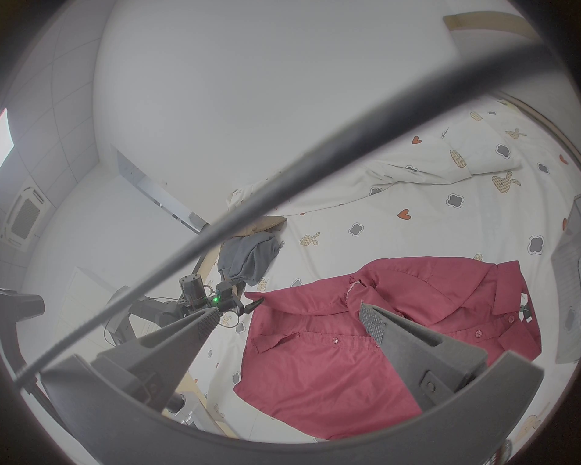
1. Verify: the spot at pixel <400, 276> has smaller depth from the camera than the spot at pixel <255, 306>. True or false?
True.
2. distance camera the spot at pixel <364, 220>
45.4 cm.
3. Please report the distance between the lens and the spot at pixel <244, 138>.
103.3 cm.
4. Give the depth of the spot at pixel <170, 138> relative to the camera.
116.2 cm.
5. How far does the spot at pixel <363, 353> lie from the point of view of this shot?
24.3 cm.
